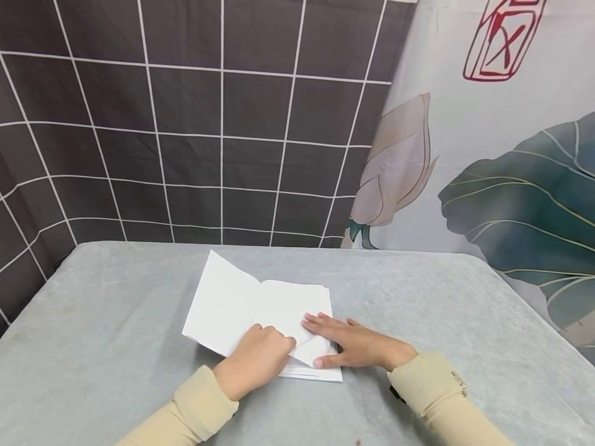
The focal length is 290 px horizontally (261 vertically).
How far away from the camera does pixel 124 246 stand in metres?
0.668

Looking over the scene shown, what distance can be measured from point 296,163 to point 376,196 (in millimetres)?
204

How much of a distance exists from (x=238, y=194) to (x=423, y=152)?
1.317 ft

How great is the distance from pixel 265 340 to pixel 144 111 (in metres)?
0.485

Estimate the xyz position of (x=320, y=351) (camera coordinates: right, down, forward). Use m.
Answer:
(0.037, 0.237, 0.494)

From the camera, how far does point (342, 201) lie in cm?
68.5

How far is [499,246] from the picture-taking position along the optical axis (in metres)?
0.765

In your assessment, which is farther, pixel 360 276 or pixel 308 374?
pixel 360 276

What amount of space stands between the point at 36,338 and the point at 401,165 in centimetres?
77.1

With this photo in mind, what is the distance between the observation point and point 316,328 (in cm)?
52.2

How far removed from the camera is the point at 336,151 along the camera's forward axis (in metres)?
0.610

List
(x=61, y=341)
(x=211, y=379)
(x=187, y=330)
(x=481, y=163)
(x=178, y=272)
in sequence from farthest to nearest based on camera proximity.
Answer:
(x=481, y=163) > (x=178, y=272) > (x=61, y=341) > (x=187, y=330) > (x=211, y=379)

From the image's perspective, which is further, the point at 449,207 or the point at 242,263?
the point at 449,207

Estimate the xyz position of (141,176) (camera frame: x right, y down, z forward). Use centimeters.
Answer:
(-33.3, -11.2, 58.4)

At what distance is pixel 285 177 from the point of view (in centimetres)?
62.8

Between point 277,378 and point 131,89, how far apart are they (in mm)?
594

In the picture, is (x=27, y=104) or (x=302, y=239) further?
(x=302, y=239)

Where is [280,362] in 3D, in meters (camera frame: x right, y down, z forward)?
(-0.024, 0.219, 0.410)

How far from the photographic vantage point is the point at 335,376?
1.555ft

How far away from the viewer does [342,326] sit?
508mm

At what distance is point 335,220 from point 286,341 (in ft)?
1.186

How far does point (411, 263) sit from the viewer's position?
2.455 feet

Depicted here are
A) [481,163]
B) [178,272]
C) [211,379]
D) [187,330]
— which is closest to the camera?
[211,379]
